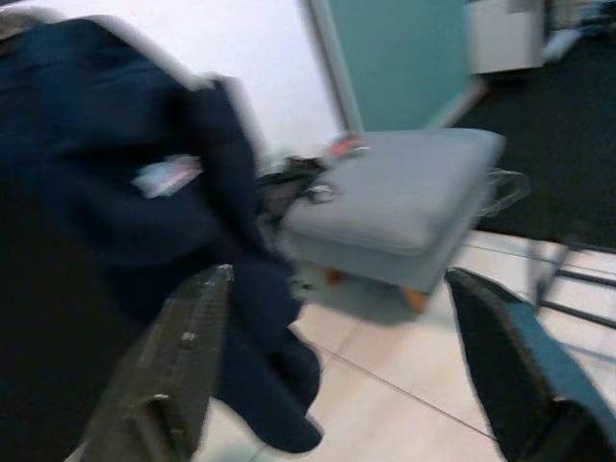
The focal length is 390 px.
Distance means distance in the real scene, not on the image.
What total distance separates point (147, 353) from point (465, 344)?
77 mm

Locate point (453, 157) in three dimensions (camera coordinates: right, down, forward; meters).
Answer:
(0.369, -0.170, 0.976)

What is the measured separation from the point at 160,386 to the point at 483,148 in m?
1.065

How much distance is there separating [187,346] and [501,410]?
66mm

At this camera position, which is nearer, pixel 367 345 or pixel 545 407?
pixel 545 407

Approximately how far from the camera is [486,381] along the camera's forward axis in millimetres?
87

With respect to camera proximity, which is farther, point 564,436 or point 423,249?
point 423,249

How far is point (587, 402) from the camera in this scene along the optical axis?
0.210 feet

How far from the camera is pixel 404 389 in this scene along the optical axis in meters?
0.902

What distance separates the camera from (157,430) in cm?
6.9

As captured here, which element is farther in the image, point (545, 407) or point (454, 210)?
point (454, 210)

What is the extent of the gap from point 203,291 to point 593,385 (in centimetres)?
8.0

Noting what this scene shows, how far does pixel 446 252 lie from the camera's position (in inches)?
37.64

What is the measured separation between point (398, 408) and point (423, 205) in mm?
462

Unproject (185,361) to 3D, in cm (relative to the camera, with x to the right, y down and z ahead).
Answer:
(-2.3, 2.6, 7.3)

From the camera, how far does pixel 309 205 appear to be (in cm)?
102.2

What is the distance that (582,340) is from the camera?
2.813 feet

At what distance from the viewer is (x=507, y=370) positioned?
78 mm

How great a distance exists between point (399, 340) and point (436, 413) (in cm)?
20.5

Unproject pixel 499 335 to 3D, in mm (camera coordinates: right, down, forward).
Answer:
(41, 24, 82)

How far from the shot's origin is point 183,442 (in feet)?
0.241
